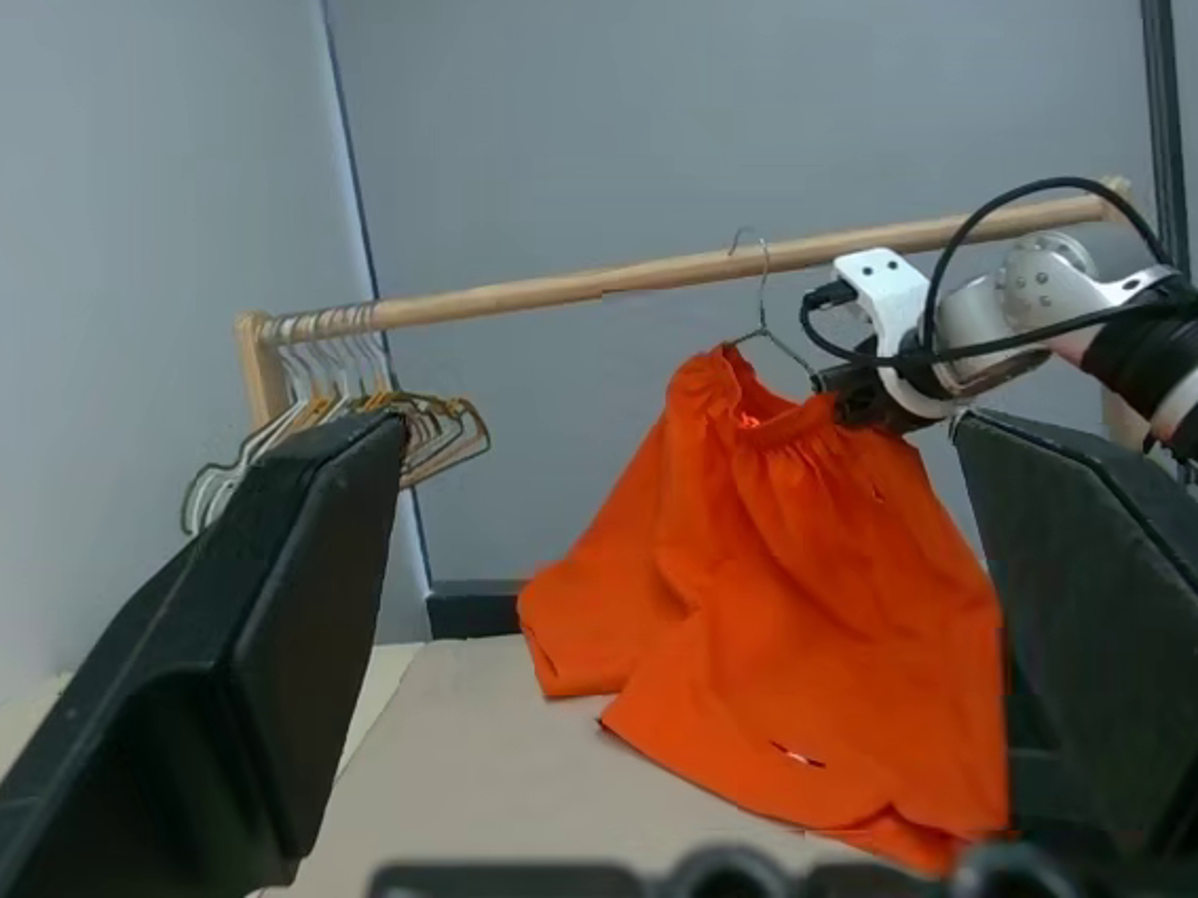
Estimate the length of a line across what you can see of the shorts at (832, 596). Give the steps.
True size ≈ 24.0 cm
Opposite edges: (712, 793), (919, 456)
Size in the image = √((919 − 712)² + (793 − 456)²) = 395 px
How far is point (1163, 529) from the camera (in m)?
0.070
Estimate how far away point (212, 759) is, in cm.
6.4
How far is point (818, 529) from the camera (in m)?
0.566
